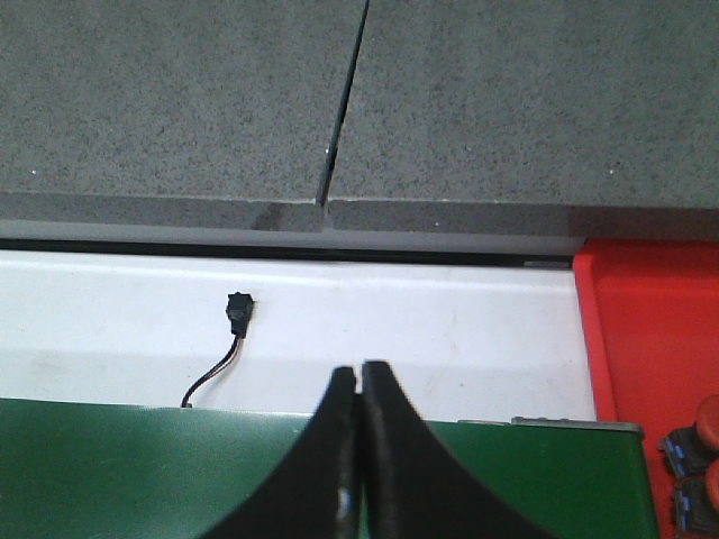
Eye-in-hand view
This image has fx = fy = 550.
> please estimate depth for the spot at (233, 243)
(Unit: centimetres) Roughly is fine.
Estimated at 54 centimetres.
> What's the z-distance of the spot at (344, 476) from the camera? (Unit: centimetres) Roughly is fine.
I'd estimate 7 centimetres.
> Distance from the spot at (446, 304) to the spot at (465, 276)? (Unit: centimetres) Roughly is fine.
My estimate is 4 centimetres.
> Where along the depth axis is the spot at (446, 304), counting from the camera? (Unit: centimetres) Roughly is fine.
Approximately 49 centimetres.
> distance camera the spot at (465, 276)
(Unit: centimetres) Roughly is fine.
50 centimetres, roughly.
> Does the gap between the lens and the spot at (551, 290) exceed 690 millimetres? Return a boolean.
false
